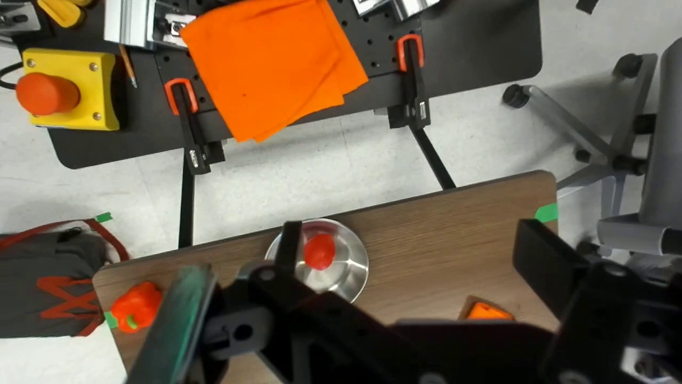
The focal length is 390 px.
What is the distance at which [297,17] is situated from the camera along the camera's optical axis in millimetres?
424

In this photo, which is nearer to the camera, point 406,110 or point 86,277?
point 406,110

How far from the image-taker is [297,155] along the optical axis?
46.27 inches

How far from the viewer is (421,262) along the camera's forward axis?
0.544 meters

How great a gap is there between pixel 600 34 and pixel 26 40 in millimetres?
1379

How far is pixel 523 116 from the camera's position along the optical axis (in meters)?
1.198

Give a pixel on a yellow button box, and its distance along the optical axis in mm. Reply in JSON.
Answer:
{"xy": [101, 88], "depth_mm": 392}

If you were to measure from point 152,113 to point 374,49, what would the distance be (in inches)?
10.50

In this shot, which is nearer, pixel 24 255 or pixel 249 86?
pixel 249 86

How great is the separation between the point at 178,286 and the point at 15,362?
1577 millimetres

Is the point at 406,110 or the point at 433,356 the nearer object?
the point at 433,356

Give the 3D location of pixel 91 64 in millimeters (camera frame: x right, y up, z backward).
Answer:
(-248, 127, -388)

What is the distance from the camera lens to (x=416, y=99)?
0.435 meters

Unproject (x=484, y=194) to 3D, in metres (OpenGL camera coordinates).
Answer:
(0.194, -0.002, -0.531)

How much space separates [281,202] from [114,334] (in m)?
0.715

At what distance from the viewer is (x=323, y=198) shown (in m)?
1.211

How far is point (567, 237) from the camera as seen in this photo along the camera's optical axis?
4.267ft

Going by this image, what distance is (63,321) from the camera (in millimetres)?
1079

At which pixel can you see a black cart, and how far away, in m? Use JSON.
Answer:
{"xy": [480, 47], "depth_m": 0.471}
